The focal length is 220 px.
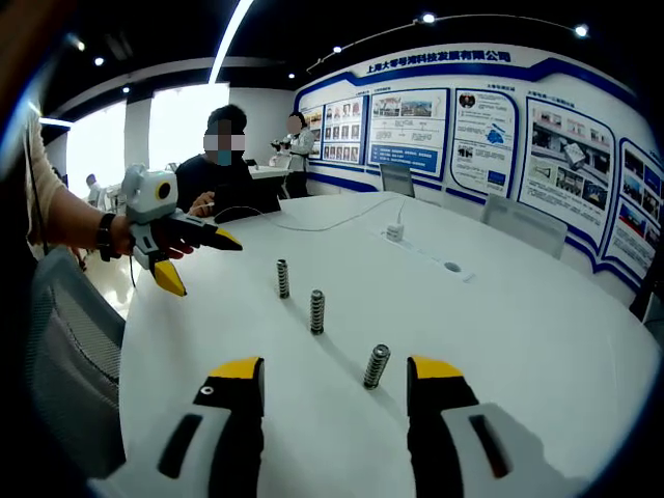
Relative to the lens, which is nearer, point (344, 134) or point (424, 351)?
point (424, 351)

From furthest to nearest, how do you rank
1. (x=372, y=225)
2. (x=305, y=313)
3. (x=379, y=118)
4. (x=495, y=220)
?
(x=379, y=118), (x=495, y=220), (x=372, y=225), (x=305, y=313)

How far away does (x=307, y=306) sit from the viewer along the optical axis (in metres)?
0.294

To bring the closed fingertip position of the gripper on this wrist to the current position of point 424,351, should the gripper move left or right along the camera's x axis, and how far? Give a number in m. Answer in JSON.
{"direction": "right", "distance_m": 0.101}

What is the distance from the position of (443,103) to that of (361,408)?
255.9cm

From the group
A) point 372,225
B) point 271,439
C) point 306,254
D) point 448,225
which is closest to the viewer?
point 271,439

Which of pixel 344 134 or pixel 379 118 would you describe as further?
pixel 344 134

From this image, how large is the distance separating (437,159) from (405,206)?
1585 millimetres

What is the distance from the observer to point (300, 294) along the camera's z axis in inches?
12.55

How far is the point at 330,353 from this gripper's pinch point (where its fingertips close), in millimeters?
110

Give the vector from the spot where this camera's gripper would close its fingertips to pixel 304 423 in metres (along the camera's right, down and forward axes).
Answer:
(-0.032, 0.083, 0.022)

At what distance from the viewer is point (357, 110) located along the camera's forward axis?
8.826ft

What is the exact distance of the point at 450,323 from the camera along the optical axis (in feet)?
0.888

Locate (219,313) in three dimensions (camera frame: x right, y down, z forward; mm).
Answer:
(-160, 78, 261)

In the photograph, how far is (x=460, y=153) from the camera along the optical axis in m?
1.751

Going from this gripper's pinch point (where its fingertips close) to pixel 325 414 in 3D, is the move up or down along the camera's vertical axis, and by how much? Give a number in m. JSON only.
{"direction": "down", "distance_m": 0.079}

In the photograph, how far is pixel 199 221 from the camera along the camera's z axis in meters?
0.277

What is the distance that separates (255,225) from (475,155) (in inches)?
81.72

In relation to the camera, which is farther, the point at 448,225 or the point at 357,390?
the point at 448,225

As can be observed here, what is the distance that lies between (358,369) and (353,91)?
3574 millimetres

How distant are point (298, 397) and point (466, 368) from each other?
0.190m

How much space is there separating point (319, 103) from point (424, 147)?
8.124 ft

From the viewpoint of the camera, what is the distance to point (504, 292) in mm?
340

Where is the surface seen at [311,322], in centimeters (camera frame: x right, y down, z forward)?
(-2.9, 7.7, 24.6)

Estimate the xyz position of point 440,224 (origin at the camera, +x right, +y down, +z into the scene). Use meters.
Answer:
(0.366, -0.113, 0.704)

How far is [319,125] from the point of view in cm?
351.5

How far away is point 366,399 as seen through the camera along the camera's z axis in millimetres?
173
